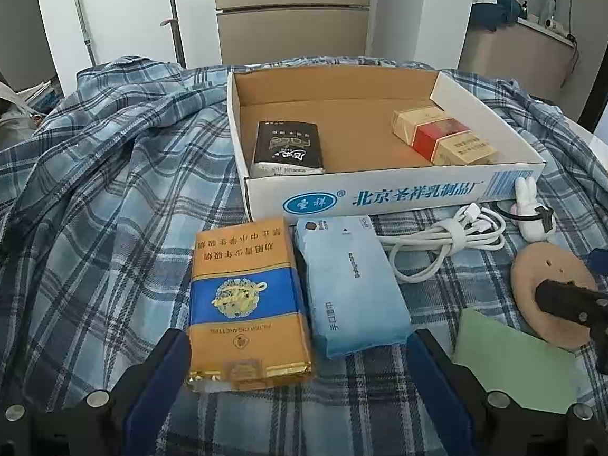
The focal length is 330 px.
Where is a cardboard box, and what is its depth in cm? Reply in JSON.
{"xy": [247, 331], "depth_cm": 13.9}
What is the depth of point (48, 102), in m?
0.347
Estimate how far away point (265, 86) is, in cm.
30.0
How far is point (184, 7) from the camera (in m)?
1.141
